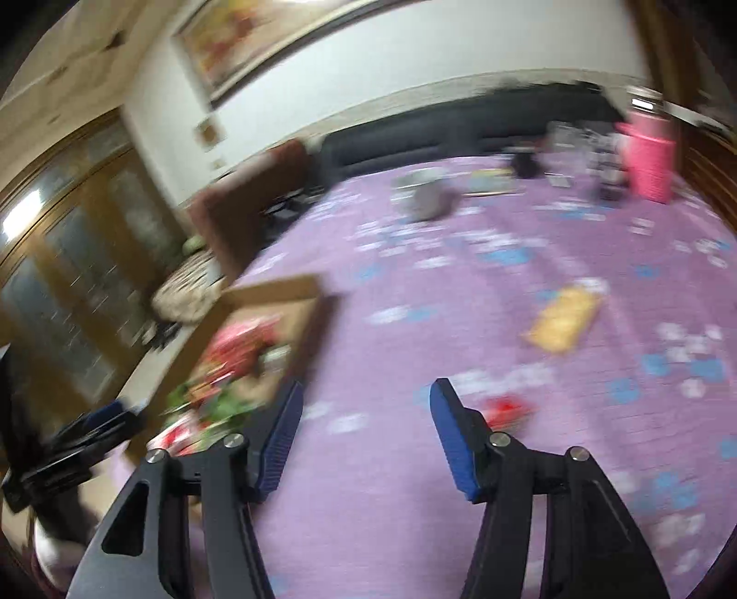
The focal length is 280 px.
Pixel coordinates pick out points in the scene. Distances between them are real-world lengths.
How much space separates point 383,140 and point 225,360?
1.47m

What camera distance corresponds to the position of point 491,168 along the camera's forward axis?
0.48 meters

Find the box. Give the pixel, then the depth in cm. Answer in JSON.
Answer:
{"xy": [277, 290], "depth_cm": 38.0}

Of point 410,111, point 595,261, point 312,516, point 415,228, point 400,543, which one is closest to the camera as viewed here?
point 400,543

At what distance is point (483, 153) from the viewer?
1.15m

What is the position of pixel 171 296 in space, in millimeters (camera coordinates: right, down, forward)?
(-1614, -115, 1931)

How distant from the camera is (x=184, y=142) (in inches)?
78.54

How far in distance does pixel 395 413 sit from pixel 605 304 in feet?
0.72

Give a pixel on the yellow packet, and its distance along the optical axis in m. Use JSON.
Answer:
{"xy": [562, 318], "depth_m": 0.200}

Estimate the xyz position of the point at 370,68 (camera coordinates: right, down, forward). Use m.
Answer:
(0.019, -1.437, 1.234)

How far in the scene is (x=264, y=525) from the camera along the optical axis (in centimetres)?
16.5

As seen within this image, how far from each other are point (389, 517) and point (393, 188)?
59.6 centimetres

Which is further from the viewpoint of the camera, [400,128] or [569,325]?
[400,128]

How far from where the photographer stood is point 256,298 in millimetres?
402

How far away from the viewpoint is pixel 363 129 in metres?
1.41

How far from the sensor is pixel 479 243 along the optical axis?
323mm

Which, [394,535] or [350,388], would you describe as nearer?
[394,535]

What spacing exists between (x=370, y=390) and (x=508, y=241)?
0.771 ft

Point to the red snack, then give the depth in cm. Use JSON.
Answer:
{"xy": [507, 410], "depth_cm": 17.0}

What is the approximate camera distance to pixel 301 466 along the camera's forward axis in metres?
0.20
